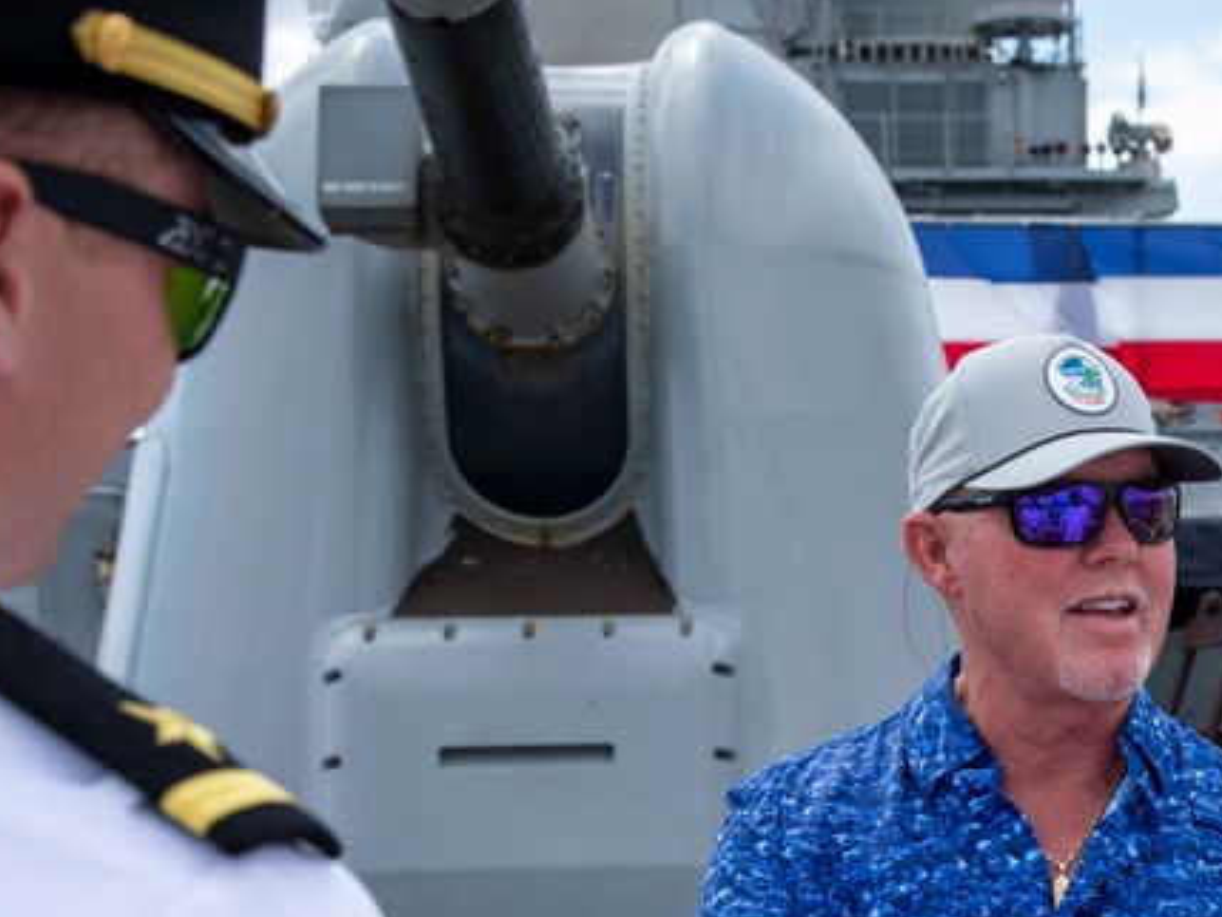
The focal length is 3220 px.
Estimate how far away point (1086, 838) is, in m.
2.029
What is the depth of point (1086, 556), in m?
2.062
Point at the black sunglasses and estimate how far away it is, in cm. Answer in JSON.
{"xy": [112, 217], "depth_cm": 123.8}
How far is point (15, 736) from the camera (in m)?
1.178
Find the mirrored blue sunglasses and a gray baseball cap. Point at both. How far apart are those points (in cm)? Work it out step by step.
Mirrored blue sunglasses: at (1078, 511), depth ≈ 206.7 cm
Gray baseball cap: at (1038, 420), depth ≈ 208.2 cm
Offset across the image ≈ 6.6 cm
Depth offset = 208.2 − 206.7 = 1.5 cm
Distance = √(offset across the image² + depth offset²) = √(6.6² + 1.5²) = 6.8 cm
